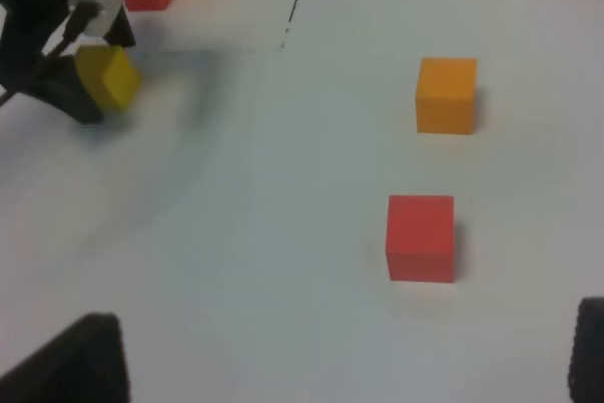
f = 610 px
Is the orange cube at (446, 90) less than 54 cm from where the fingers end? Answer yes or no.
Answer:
Yes
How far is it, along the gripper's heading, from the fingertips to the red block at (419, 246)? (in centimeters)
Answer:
21.8 cm
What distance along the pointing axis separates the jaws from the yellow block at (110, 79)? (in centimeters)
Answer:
40.5 cm
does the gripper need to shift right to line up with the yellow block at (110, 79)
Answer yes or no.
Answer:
No
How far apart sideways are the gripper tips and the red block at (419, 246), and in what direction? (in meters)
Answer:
Right by 0.061 m
